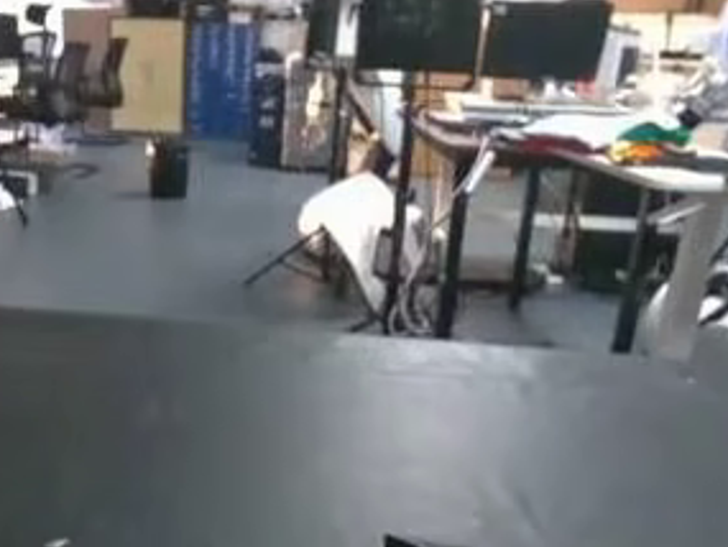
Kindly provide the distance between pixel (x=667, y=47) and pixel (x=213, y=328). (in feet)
21.0 feet
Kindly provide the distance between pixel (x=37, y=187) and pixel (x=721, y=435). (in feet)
16.9 feet
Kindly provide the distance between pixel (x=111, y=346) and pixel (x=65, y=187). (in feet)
16.4 feet
